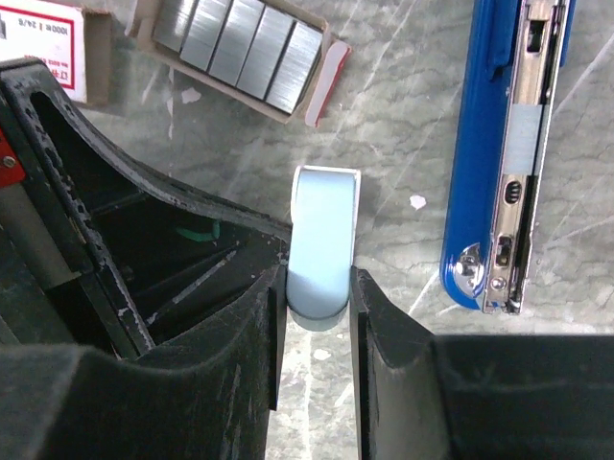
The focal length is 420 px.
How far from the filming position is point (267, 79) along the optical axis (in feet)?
0.577

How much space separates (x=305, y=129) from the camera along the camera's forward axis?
18.6cm

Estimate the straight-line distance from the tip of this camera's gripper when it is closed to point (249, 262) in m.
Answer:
0.035

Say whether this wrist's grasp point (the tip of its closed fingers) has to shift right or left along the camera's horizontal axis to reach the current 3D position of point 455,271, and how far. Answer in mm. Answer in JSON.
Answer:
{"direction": "right", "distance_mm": 63}

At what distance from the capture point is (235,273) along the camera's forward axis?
0.167 meters

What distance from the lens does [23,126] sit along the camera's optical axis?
3.86 inches

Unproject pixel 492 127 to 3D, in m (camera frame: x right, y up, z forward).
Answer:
(0.075, 0.041, 0.163)

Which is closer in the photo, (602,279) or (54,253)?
(54,253)

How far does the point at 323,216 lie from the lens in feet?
0.499

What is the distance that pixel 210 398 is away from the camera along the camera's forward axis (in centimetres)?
7.3

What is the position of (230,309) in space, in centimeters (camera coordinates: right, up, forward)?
(-1.9, -2.0, 10.9)

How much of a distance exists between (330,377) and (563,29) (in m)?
0.188

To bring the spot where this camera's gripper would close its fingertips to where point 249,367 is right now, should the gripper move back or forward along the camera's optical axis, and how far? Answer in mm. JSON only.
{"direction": "back", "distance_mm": 45}

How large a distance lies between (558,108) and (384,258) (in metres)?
0.100

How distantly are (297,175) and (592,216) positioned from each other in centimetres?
13.3

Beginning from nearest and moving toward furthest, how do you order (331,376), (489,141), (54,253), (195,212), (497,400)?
(497,400) → (54,253) → (195,212) → (489,141) → (331,376)

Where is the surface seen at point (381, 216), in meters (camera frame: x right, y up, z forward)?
(0.035, 0.007, 0.193)

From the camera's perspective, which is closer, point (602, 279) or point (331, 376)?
point (602, 279)

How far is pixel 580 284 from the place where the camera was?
7.37 inches

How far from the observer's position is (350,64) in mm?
175

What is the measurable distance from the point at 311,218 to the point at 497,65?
90 mm

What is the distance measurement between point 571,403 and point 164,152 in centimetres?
19.7

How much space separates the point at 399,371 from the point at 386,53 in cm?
14.6

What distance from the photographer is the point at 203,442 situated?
70 millimetres

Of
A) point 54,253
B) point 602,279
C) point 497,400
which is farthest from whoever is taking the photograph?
point 602,279

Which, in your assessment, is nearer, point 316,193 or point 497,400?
point 497,400

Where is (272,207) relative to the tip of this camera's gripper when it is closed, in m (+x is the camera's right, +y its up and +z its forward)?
(-0.021, 0.029, 0.050)
